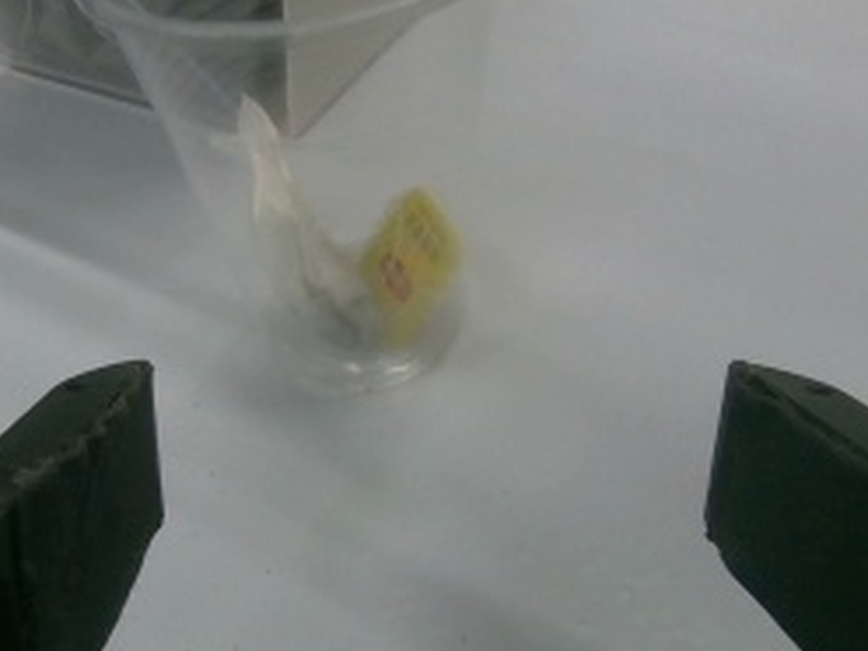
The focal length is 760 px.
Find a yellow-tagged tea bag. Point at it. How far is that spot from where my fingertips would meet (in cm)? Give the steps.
Where the fingertips would meet: pixel (423, 394), depth ≈ 11.2 cm
Yellow-tagged tea bag: pixel (411, 253), depth ≈ 17.3 cm
Forward = object depth - fingertip depth = 17.3 - 11.2 = 6.1 cm
Right of the fingertips ≈ 0.2 cm
Down from the fingertips ≈ -2.8 cm
Distance = sqrt(forward^2 + right^2 + down^2) = sqrt(6.1^2 + 0.2^2 + (-2.8)^2) = 6.7 cm
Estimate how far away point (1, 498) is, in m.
0.064
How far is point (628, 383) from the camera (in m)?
0.170
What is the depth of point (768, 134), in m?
0.217
